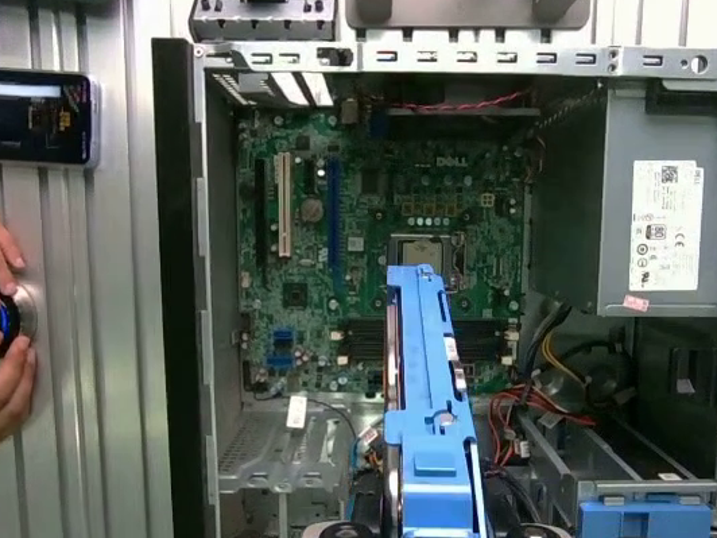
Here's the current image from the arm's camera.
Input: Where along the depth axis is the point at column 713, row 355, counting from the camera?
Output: 314 mm.
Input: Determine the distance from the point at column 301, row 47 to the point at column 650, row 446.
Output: Estimated: 368 mm.
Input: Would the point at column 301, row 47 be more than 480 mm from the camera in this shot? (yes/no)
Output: no
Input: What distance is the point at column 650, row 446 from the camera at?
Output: Its depth is about 383 mm.
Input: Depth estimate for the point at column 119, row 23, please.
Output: 472 mm or so.
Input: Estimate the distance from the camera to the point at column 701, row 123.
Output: Somewhere near 305 mm.
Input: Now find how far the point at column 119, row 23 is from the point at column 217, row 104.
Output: It comes to 192 mm.
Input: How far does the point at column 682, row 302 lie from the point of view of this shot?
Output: Somewhere near 313 mm.
